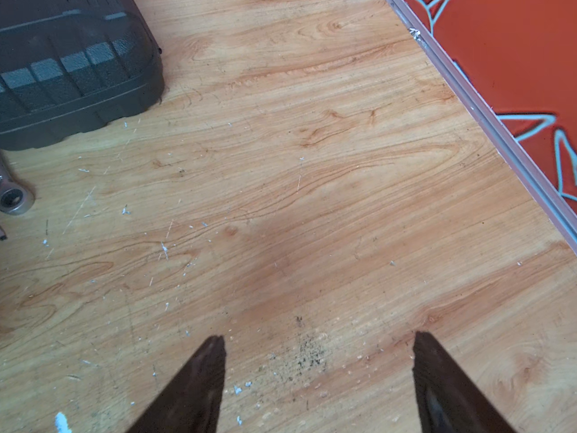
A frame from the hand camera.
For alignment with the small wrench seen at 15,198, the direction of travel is left.
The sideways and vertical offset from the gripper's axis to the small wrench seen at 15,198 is 225mm left and 21mm down.
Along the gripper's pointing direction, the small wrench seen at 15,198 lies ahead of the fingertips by 126mm.
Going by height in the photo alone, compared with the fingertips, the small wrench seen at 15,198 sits higher.
